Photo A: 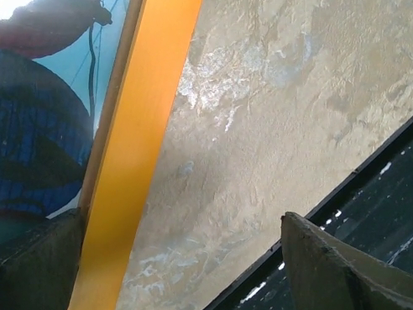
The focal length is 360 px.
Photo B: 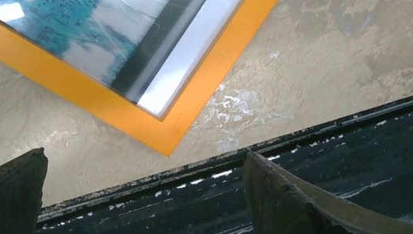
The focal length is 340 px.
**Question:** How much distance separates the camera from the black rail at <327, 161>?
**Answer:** About 325 millimeters

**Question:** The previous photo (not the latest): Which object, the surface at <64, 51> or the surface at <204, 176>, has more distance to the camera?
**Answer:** The surface at <204, 176>

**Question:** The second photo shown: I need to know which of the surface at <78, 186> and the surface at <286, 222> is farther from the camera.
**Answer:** The surface at <78, 186>

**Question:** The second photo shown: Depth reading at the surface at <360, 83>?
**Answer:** About 306 millimeters

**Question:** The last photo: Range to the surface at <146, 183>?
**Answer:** About 273 millimeters

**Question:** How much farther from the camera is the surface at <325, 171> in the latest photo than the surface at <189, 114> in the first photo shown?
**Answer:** 163 millimeters

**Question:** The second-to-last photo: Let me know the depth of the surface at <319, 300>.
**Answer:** About 102 millimeters

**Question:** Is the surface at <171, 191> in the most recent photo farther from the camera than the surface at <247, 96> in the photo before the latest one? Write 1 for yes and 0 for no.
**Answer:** 1

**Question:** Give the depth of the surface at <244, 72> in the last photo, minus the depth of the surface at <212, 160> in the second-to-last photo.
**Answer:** 92 millimeters

